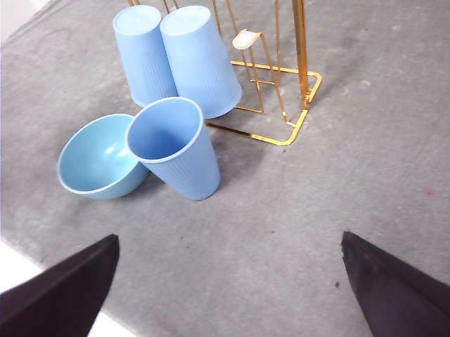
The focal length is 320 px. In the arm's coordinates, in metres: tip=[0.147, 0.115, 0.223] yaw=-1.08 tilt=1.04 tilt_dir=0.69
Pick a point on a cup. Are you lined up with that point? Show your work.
Cup: pixel (204, 75)
Spot straight below the gripper: (302, 335)
Gap right in the picture ≈ -0.063 m
Gap up in the picture ≈ 0.246 m
Picture right, in the arm's axes = (cos(yaw), sin(yaw)) = (cos(-1.08), sin(-1.08)) = (0.471, -0.882)
Picture up, in the arm's axes = (-sin(yaw), cos(yaw)) = (0.882, 0.471)
Move = gap right · picture right + gap up · picture up = -0.063 · (0.471, -0.882) + 0.246 · (0.882, 0.471) = (0.187, 0.171) m
New position = tip + move = (0.147, 0.115) + (0.187, 0.171) = (0.334, 0.286) m
Distance to move = √(0.187² + 0.171²) = 0.253 m
Lined up (within 0.02 m)? 0.253 ≥ 0.02, so no
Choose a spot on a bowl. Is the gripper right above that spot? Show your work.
Bowl: pixel (97, 166)
Spot straight below the gripper: (302, 335)
Gap right in the picture ≈ -0.245 m
Gap up in the picture ≈ 0.209 m
Picture right, in the arm's axes = (cos(yaw), sin(yaw)) = (cos(-1.08), sin(-1.08)) = (0.471, -0.882)
Picture up, in the arm's axes = (-sin(yaw), cos(yaw)) = (0.882, 0.471)
Move = gap right · picture right + gap up · picture up = -0.245 · (0.471, -0.882) + 0.209 · (0.882, 0.471) = (0.069, 0.315) m
New position = tip + move = (0.147, 0.115) + (0.069, 0.315) = (0.216, 0.430) m
Distance to move = √(0.069² + 0.315²) = 0.322 m
Lined up (within 0.02 m)? 0.322 ≥ 0.02, so no
